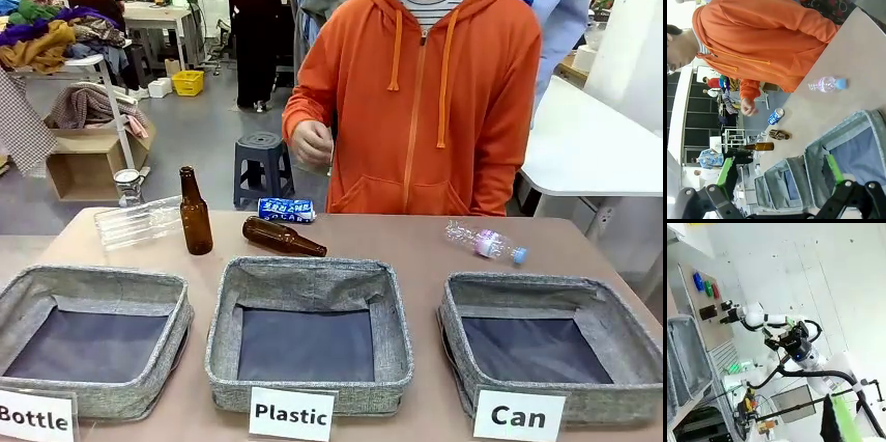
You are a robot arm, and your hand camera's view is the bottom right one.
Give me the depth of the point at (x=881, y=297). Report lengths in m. 3.529 m
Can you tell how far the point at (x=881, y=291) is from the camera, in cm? 352.4 cm
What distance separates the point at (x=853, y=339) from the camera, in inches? 141.1 in
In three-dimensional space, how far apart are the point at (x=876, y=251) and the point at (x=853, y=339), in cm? 96.6 cm
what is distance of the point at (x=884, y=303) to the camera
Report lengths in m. 3.532 m
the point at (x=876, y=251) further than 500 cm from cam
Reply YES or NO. NO
